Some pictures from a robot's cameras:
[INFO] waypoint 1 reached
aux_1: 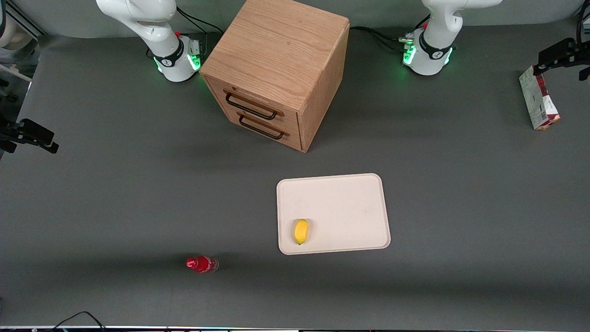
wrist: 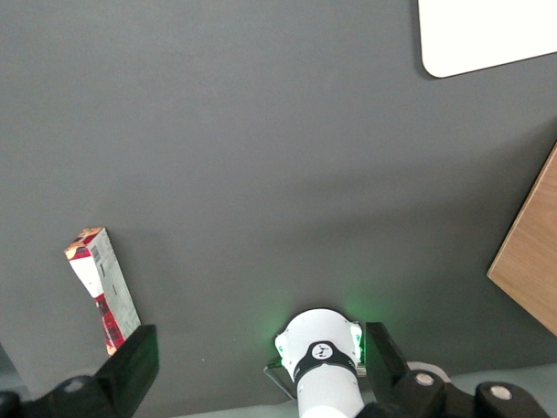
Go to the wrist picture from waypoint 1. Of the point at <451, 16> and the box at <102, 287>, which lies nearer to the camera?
The point at <451, 16>
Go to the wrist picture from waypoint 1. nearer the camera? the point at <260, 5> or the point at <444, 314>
The point at <260, 5>
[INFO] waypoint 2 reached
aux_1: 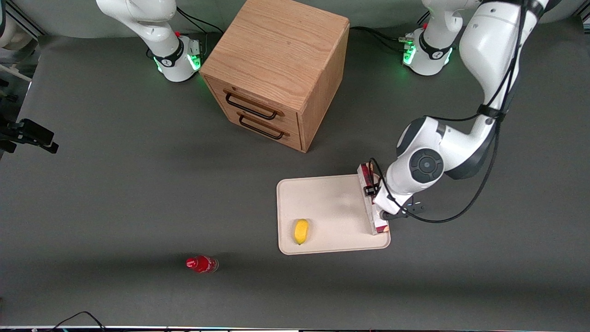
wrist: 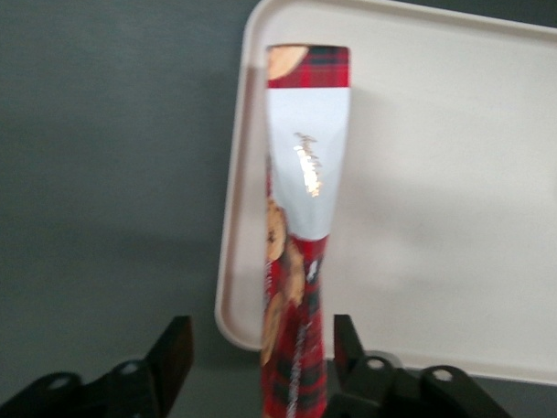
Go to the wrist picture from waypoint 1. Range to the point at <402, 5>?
Approx. 54.8 centimeters
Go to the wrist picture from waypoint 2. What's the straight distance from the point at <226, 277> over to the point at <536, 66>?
Approx. 28.0 centimeters
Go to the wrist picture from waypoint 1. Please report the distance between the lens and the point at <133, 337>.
Approx. 13.4 centimeters
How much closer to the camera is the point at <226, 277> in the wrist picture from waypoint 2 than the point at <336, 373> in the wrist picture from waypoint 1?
32.5 centimeters
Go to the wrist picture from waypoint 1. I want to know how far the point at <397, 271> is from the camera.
Approx. 72.7 centimeters
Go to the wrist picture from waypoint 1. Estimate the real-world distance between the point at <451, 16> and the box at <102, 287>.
Approx. 74.2 centimeters
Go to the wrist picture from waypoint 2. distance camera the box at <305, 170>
Approx. 16.9 centimeters
